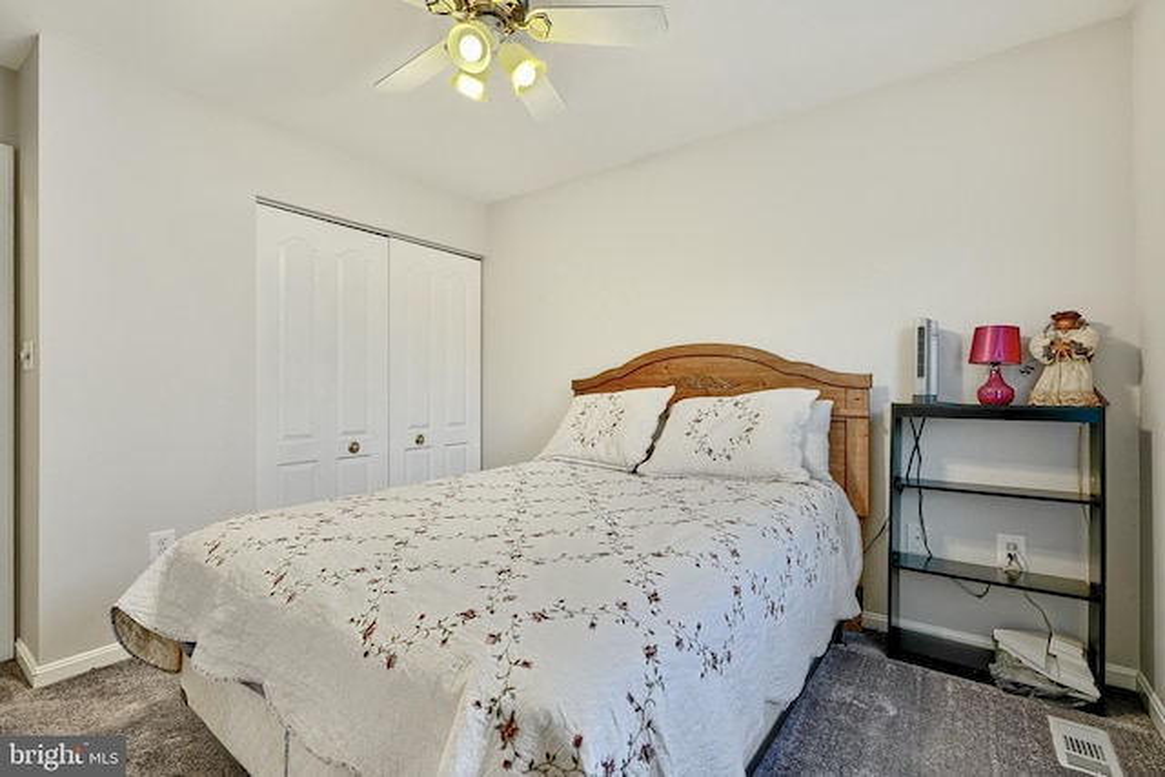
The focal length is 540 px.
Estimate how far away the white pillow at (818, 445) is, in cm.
235.4
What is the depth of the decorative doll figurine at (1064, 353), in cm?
195.1
